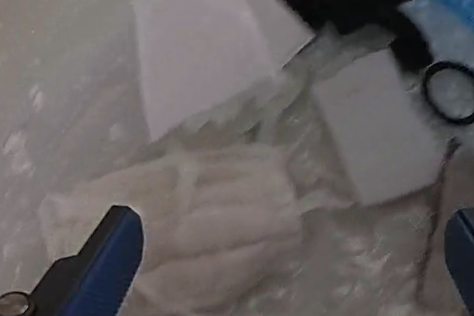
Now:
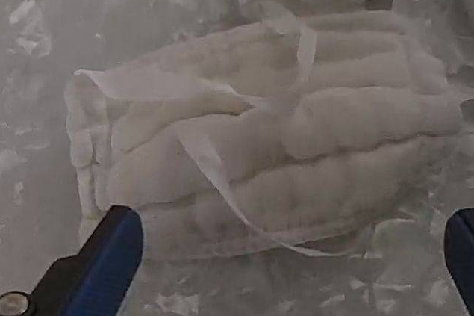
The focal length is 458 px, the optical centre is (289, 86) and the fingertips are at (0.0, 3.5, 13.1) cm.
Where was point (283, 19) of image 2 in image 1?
[178, 155]
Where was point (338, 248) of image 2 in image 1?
[221, 313]
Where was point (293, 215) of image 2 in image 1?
[185, 292]
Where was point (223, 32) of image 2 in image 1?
[141, 165]
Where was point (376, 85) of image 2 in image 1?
[237, 203]
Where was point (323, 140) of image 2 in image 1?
[197, 243]
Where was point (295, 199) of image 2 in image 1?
[185, 281]
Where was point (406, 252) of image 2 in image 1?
out of view
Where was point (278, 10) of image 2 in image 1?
[176, 146]
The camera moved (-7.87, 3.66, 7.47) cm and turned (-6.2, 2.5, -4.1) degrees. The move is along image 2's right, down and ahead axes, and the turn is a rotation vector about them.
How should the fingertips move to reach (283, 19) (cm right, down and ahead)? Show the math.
Same point in image 1: (178, 155)
Lens distortion: small
With the camera's turn undone = (178, 155) rotated by (6.2, -2.5, 4.1) degrees = (155, 97)
Disparity in x = 155 - 283 = -128 px
Pixels from centre = 155 - 289 = -134 px
Depth = (focal length · move right - pixels from centre · move ahead) / disparity = (458 · (-7.87) - (-134) · 7.47) / (-128) = (-3604.46 - (-1000.98)) / (-128) = -2603.48 / (-128) = 20.3 cm
Right of the camera = (x - centre x) · depth / focal length = (283 - 289) · 20.3 / 458 = -0.3 cm
Down from the camera = (y - centre y) · depth / focal length = (19 - 86) · 20.3 / 458 = -3.0 cm
Offset = (right, down, depth) - fingertips = (-0.3, -3.0, 20.3) - (0.0, 3.5, 13.1) = (-0.3, -6.5, 7.2) cm
Between the fingers? no
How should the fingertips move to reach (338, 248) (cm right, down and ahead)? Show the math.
Same point in image 1: (221, 313)
Lens distortion: too large to triangulate
Estimated depth ≈ 18.0 cm
Right of the camera ≈ 2.0 cm
Down from the camera ≈ 6.7 cm
Offset = (right, down, depth) - fingertips = (2.0, 6.7, 18.0) - (0.0, 3.5, 13.1) = (2.0, 3.2, 4.9) cm
Between the fingers? no
